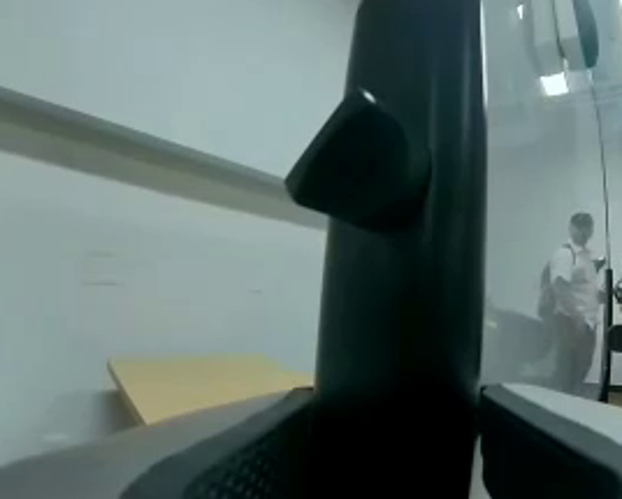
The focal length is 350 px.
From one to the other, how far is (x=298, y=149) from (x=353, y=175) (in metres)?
1.635

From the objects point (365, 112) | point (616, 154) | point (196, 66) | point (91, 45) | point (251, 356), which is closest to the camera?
point (365, 112)

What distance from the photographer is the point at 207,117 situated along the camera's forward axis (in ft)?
4.500

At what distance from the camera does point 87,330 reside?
1180 millimetres

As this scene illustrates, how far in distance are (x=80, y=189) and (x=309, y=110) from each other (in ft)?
3.509

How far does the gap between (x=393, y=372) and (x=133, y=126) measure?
1369 millimetres

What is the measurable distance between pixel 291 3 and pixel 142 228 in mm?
1288

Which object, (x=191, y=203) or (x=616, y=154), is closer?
(x=191, y=203)

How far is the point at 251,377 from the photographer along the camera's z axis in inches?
49.56

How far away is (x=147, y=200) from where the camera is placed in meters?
1.305

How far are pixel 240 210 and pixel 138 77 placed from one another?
662 millimetres

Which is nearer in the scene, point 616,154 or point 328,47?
point 328,47

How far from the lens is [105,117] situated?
1.136 meters

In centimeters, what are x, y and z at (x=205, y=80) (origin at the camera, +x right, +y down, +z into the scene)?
(-44.9, -67.0, 134.8)

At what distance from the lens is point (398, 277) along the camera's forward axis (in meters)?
0.090

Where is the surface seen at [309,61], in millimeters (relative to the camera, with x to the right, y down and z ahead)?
(-38, -955, 1666)

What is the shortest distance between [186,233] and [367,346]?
1.410 meters

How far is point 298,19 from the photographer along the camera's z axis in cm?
160.0

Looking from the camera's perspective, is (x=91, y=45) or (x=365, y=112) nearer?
(x=365, y=112)

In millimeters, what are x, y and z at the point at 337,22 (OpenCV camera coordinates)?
(100, -1285, 1763)

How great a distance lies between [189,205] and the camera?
55.37 inches

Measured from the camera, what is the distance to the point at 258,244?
1.614 m

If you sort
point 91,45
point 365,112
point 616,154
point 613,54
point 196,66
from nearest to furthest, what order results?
point 365,112, point 91,45, point 196,66, point 613,54, point 616,154
